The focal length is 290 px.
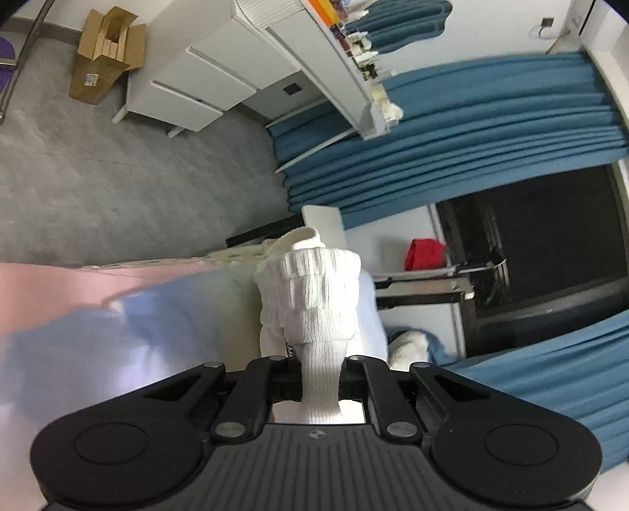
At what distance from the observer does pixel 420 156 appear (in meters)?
1.650

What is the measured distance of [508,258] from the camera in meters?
1.653

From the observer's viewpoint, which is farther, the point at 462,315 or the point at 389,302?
the point at 462,315

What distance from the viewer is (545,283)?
1.549 metres

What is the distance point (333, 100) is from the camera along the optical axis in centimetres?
115.9

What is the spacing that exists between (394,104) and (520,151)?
83.6cm

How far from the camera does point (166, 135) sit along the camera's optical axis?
1109mm

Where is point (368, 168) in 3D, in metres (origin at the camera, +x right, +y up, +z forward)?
(0.328, 0.669, 1.771)

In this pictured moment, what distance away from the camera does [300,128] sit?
6.118 feet

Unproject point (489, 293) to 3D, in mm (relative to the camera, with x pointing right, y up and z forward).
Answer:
(1158, -131, 1733)

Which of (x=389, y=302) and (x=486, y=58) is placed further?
(x=486, y=58)

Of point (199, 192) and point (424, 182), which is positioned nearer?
point (199, 192)

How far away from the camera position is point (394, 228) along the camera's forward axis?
6.021 feet

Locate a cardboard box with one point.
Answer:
[104, 55]

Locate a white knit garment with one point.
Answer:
(311, 299)

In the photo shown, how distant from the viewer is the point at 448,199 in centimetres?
173.8

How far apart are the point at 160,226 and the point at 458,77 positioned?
6.276ft

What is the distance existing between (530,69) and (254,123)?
197.9cm

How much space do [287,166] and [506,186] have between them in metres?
1.466
